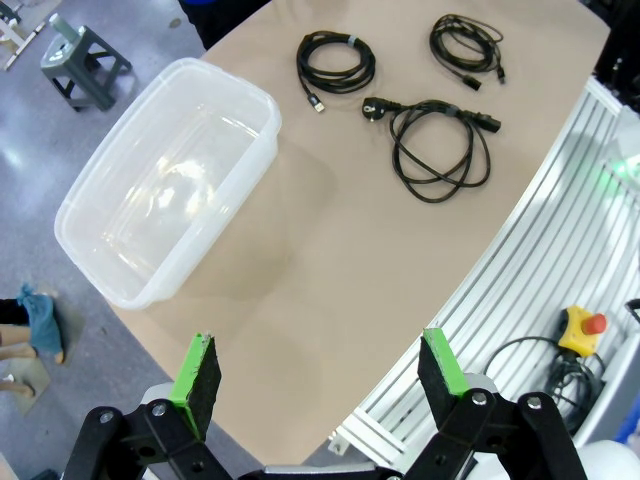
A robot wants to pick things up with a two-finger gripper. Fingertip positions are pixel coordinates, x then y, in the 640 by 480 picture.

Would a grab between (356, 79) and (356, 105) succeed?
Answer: No

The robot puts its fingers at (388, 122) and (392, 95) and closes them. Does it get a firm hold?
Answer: No

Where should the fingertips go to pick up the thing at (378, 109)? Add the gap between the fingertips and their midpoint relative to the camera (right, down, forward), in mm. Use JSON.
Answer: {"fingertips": [[375, 94], [375, 121]], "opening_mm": 51, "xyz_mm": [90, -216, 534]}

